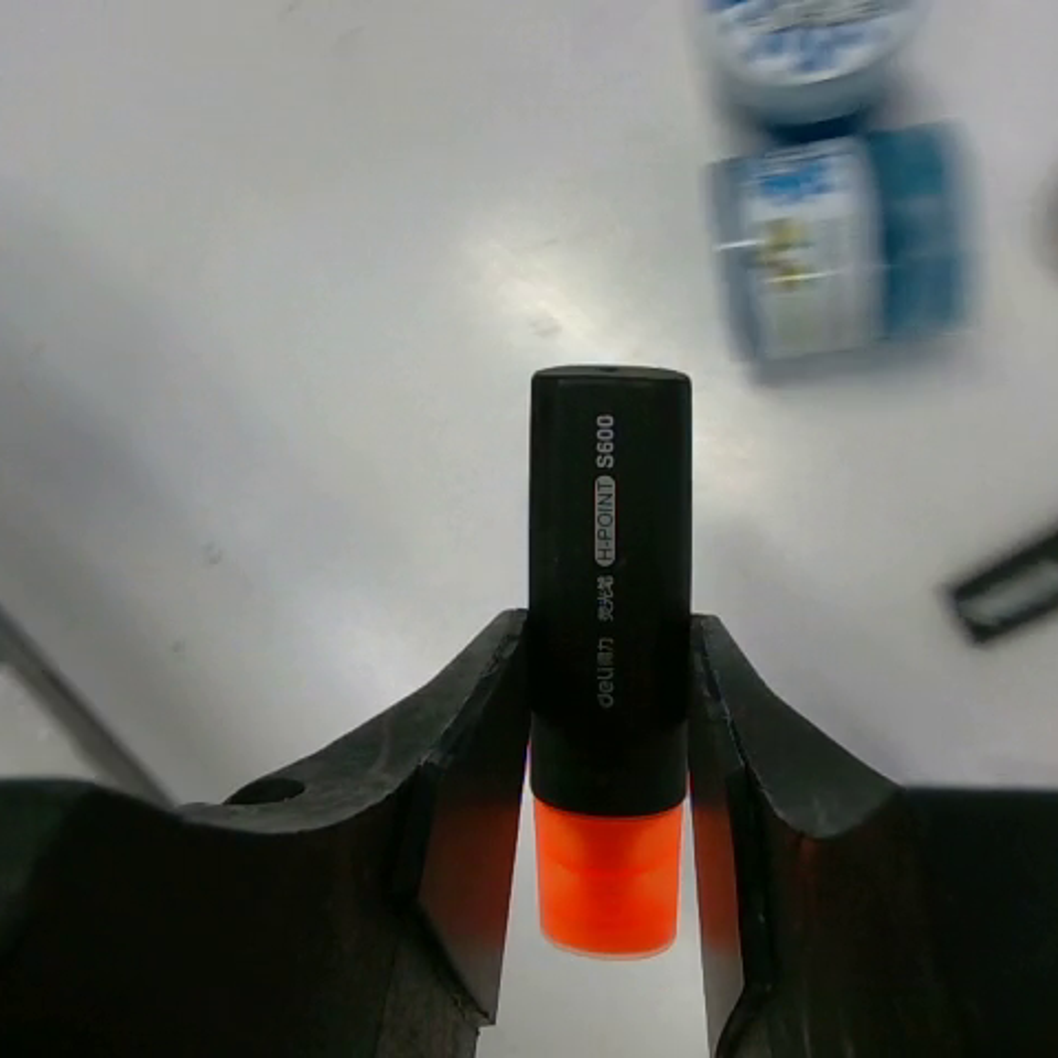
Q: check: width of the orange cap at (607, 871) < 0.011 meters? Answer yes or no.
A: no
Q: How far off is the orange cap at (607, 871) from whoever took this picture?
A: 14.0 centimeters
